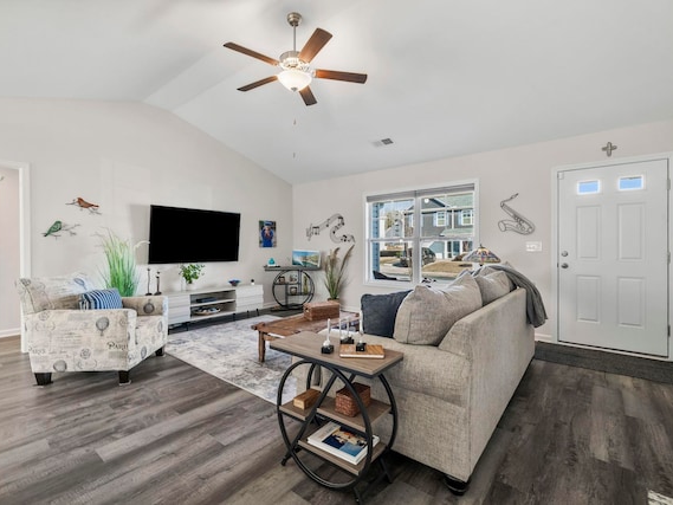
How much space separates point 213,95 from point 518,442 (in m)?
4.62

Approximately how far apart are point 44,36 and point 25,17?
0.24 m

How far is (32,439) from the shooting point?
192cm

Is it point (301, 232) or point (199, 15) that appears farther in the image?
point (301, 232)

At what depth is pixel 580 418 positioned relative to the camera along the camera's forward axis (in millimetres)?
2239

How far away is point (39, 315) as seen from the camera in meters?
2.65

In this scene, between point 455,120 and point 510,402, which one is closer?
point 510,402

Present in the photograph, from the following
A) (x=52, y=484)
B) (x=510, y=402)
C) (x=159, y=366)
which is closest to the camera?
(x=52, y=484)

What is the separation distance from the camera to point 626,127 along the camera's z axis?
350 centimetres

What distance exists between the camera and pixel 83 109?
13.0 feet

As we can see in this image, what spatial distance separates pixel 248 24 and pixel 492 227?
3560 millimetres

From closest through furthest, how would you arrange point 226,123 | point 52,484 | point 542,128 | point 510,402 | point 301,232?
point 52,484 → point 510,402 → point 542,128 → point 226,123 → point 301,232

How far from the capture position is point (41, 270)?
12.1 feet

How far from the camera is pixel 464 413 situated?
4.85ft

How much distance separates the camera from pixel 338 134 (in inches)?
179

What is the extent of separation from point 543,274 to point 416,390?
10.5 ft

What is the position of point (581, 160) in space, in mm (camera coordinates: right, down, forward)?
(2744, -1035, 3743)

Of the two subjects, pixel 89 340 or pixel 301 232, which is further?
pixel 301 232

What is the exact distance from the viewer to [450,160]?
468 cm

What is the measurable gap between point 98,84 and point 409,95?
3457mm

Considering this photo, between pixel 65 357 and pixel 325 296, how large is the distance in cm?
401

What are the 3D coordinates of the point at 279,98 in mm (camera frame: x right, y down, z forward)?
(-691, -1862, 3965)

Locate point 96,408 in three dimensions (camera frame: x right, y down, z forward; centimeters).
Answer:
(-171, 111, 230)
